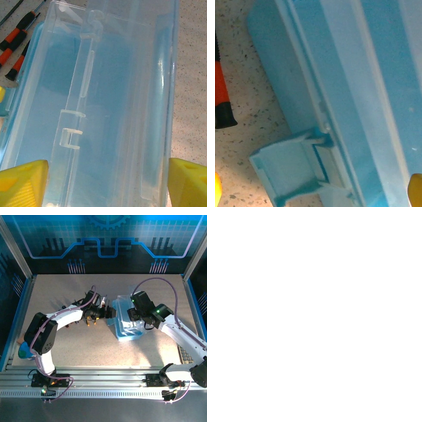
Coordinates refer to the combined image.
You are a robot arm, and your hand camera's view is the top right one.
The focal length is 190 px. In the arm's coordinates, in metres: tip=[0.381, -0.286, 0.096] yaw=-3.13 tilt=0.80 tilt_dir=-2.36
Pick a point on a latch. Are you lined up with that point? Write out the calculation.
Latch: pixel (296, 167)
Where the gripper would land, going straight down: (272, 165)
Gap right in the image ≈ 0.017 m
Gap up in the image ≈ -0.003 m
Image right, in the arm's axes = (cos(yaw), sin(yaw)) = (cos(-3.13), sin(-3.13)) = (-1.000, -0.012)
Image up, in the arm's axes = (-sin(yaw), cos(yaw)) = (0.012, -1.000)
Move = gap right × image right + gap up × image up = 0.017 × (-1.000, -0.012) + (-0.003) × (0.012, -1.000) = (-0.017, 0.003) m
Goal = tip + move = (0.381, -0.286) + (-0.017, 0.003) = (0.364, -0.283) m
Length of the move = √((-0.017)² + 0.003²) = 0.017 m
Lined up (within 0.02 m)? 0.017 < 0.02, so yes
